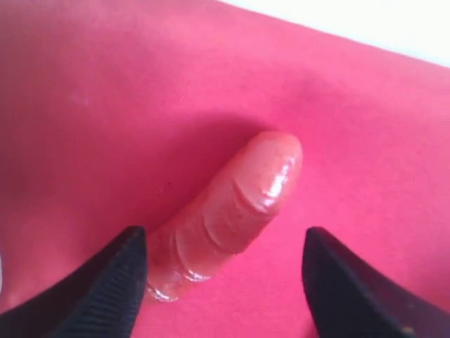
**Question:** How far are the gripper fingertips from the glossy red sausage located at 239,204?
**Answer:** The glossy red sausage located at 239,204 is 0.7 inches away.

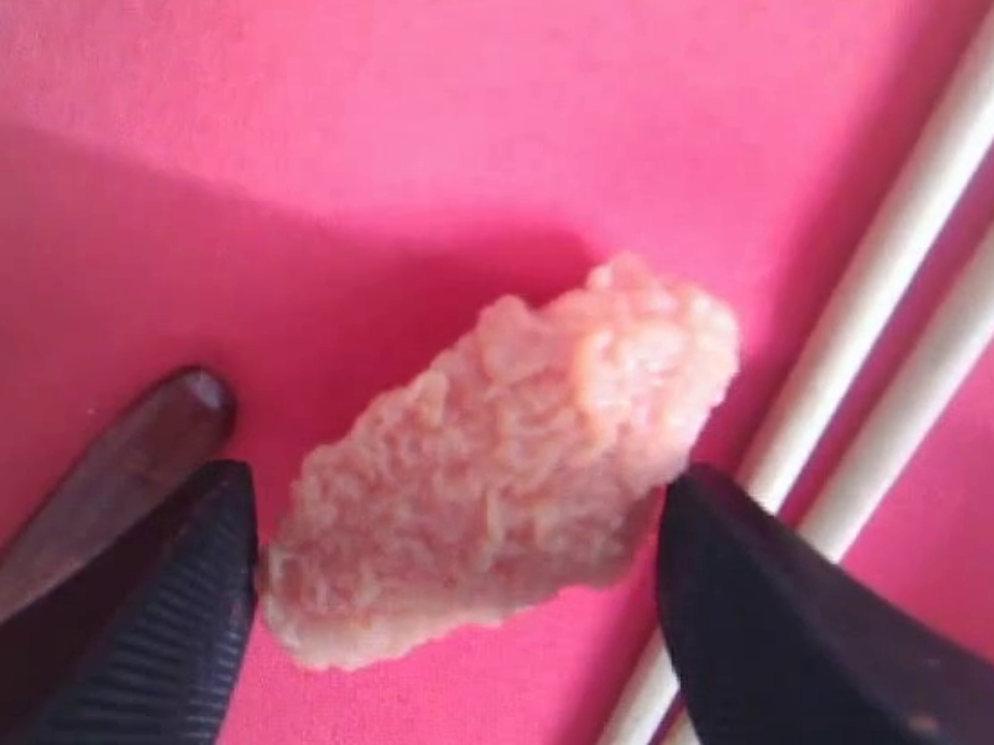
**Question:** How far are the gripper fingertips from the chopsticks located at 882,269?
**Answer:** The chopsticks located at 882,269 is 2.5 inches away.

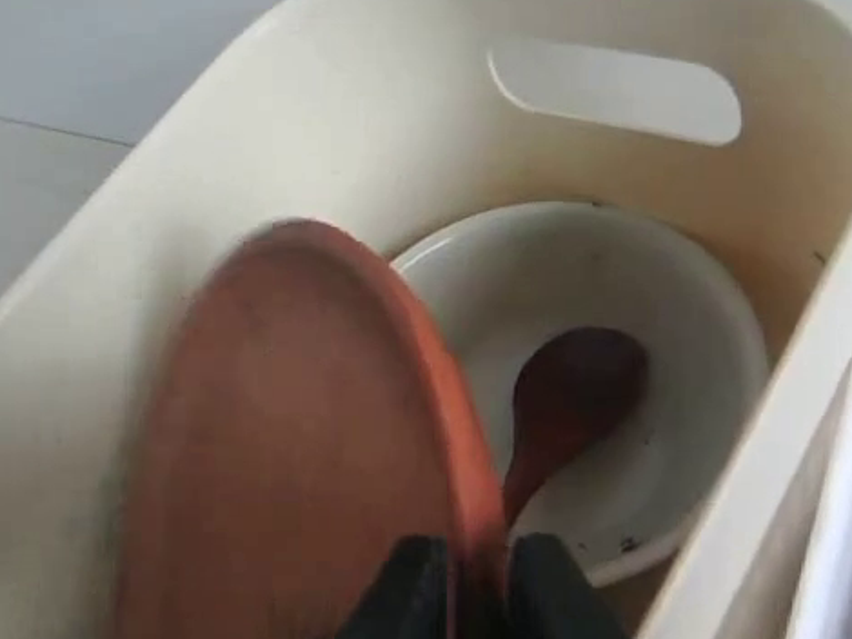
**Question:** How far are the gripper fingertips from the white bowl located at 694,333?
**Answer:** The white bowl located at 694,333 is 6.5 inches away.

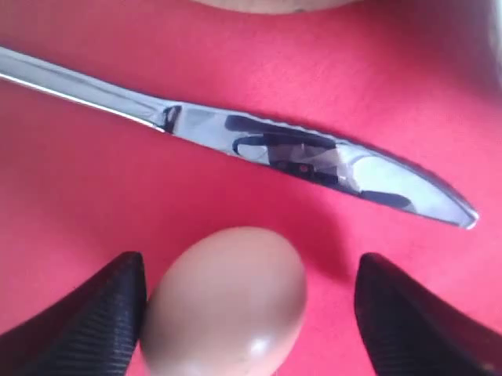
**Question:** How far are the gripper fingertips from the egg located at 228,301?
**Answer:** The egg located at 228,301 is 0.8 inches away.

